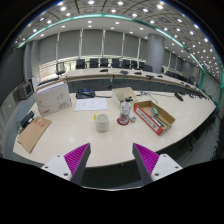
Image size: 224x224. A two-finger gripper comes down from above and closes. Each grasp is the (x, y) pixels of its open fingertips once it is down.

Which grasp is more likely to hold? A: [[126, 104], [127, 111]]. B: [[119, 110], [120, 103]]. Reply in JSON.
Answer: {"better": "A", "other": "slips"}

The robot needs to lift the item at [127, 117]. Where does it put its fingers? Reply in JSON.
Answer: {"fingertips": [[119, 106], [132, 109]]}

